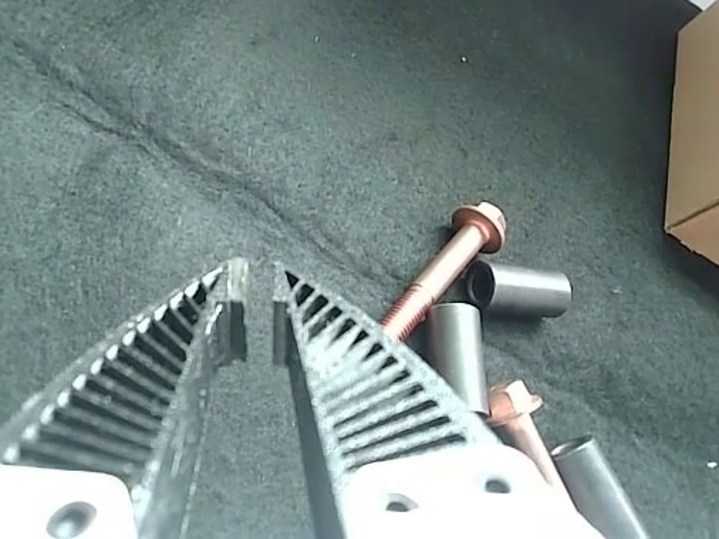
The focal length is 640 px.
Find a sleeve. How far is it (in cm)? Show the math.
Position in the image: (523, 289)
Edges: (458, 284), (570, 303)
Span in pixels = √((570 - 458)² + (303 - 284)²) = 114 px
True span ≈ 3.7 cm
Distance from the camera = focal length × true span / span in pixels = 640 × 3.7 / 114 = 20.8 cm
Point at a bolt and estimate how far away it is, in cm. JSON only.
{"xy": [442, 270], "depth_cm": 20.5}
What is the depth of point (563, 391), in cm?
21.5
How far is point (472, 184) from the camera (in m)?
0.240
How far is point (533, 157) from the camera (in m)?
0.260
